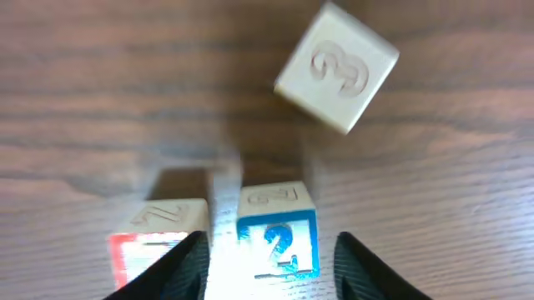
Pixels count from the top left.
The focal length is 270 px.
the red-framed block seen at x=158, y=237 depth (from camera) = 9.7 centimeters
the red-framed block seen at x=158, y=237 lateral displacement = left 3.9 centimeters
